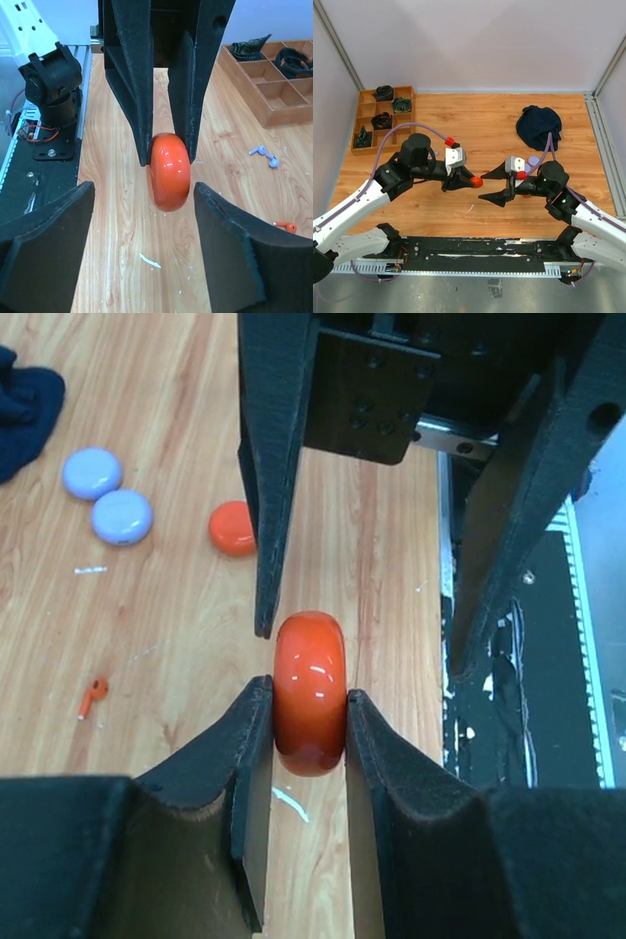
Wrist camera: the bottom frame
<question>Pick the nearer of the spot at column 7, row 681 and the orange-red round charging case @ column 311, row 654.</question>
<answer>The orange-red round charging case @ column 311, row 654</answer>
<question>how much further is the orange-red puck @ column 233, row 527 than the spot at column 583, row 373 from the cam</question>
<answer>30.2 centimetres</answer>
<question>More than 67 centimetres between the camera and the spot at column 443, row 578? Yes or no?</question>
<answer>No</answer>
